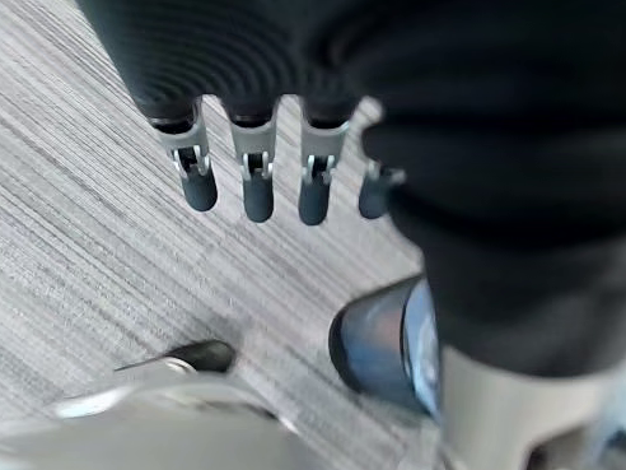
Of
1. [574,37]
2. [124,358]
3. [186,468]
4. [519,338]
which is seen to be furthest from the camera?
[124,358]

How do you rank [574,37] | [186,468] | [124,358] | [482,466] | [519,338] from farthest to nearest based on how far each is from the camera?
[124,358] > [186,468] > [482,466] > [519,338] > [574,37]

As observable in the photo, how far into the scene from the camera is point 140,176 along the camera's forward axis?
0.608 metres

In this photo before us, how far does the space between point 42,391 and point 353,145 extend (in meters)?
0.598

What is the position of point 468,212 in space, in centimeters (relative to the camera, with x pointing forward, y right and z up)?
(6.2, 2.4, 0.3)

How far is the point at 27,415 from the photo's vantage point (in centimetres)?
50.5

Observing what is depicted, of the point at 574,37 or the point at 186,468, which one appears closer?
the point at 574,37

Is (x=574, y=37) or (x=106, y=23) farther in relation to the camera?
(x=106, y=23)

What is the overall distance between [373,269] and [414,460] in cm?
33.0

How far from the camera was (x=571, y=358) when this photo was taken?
0.232 ft

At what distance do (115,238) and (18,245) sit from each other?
4.70 inches

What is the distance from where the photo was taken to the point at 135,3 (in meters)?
0.068

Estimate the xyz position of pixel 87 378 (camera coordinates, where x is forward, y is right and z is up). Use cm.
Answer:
(53.2, -31.0, -19.8)

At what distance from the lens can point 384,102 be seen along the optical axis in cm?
6.7

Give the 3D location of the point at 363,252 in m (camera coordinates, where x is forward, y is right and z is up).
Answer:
(0.680, 0.086, -0.031)

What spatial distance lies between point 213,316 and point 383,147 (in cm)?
56.2

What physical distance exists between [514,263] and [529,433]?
53mm

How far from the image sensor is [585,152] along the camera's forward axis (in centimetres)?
5.1

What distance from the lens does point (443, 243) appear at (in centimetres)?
6.6

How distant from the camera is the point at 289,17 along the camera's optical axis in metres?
0.065

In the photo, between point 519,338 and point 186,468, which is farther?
point 186,468

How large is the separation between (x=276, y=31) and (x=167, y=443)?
20.2 cm

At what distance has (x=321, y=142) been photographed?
142mm
